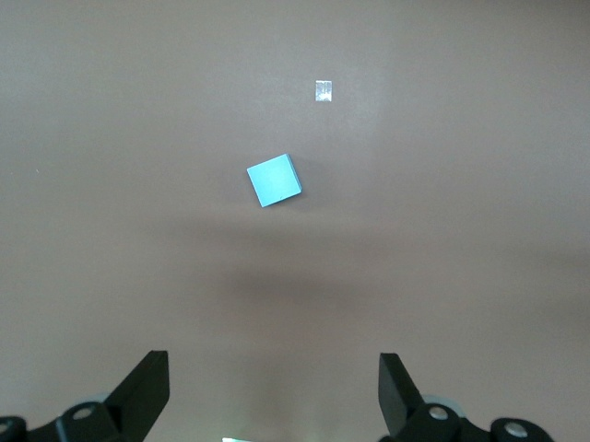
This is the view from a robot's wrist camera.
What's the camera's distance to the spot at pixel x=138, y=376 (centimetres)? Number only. 12.7
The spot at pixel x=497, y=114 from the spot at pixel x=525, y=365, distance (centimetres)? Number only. 44.1
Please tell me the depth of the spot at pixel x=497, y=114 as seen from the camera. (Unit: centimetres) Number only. 54.6
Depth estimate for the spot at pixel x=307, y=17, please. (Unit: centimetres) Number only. 52.3
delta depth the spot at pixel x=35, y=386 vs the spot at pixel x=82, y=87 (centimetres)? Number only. 11.2
